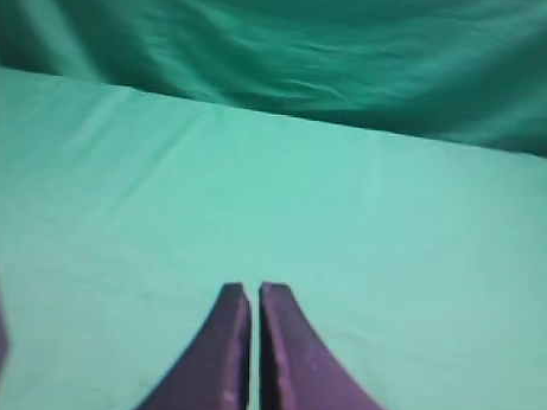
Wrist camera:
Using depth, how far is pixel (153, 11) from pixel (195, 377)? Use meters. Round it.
approx. 0.78 meters

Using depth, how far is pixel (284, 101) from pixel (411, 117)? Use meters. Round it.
approx. 0.17 meters

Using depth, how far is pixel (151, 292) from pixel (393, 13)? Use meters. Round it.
approx. 0.44 meters

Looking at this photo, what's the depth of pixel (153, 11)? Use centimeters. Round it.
approx. 78 centimeters

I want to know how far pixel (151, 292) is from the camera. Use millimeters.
approx. 492 millimeters

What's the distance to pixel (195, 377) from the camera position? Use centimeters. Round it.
approx. 8 centimeters

